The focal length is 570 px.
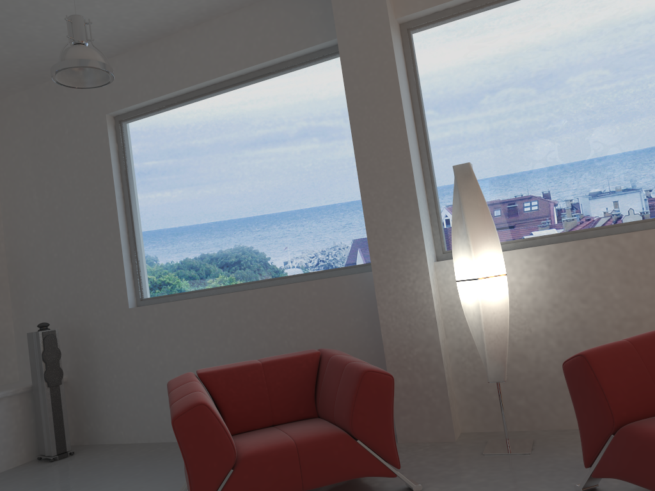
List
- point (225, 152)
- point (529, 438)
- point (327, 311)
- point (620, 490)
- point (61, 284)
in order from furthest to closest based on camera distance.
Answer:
point (61, 284), point (225, 152), point (327, 311), point (529, 438), point (620, 490)

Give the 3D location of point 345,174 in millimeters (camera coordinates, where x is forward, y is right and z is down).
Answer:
(4440, 138, -558)

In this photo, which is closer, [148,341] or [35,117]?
[148,341]

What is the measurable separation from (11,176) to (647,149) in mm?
5640

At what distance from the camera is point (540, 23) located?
3.89 m

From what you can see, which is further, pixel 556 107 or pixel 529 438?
pixel 556 107

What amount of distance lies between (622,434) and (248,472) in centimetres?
168

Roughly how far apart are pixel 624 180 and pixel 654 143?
0.28 m

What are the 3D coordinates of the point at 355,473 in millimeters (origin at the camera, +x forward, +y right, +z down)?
(2873, 144, 1155)

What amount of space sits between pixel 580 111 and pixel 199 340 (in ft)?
11.2

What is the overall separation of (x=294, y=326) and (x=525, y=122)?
2267mm

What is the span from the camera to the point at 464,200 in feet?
11.5

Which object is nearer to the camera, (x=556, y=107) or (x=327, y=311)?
(x=556, y=107)

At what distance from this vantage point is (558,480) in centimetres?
287

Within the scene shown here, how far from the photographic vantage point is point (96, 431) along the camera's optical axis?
17.2 feet

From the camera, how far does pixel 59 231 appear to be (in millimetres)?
5449

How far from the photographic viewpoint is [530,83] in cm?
391

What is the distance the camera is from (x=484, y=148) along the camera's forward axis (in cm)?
402

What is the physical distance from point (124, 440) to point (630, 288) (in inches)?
170

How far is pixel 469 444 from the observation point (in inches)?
144

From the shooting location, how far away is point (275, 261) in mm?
4674

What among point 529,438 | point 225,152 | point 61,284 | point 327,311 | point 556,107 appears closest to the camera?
point 529,438

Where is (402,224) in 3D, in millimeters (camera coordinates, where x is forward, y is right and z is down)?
(3917, 515, -148)
